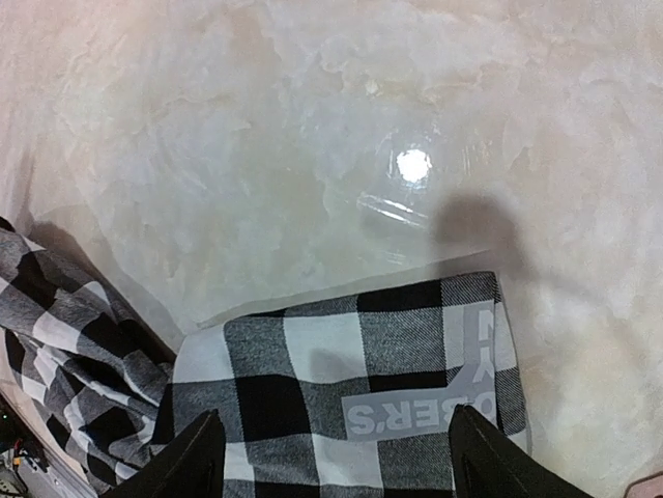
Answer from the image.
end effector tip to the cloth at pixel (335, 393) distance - 7.6 cm
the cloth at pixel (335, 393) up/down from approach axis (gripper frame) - 4.9 cm down
